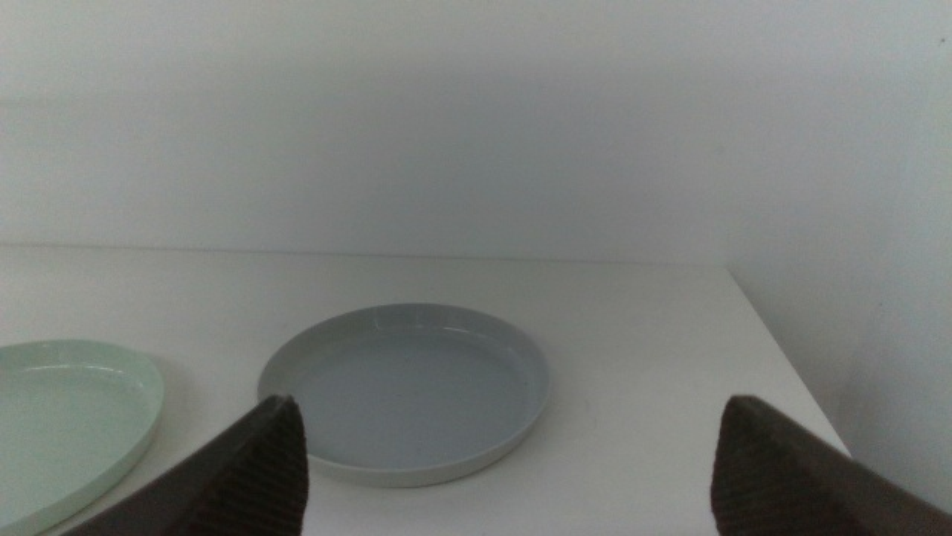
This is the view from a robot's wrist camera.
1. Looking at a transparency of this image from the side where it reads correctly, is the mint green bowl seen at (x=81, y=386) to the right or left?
Left.
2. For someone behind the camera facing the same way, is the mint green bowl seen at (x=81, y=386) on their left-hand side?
Yes.
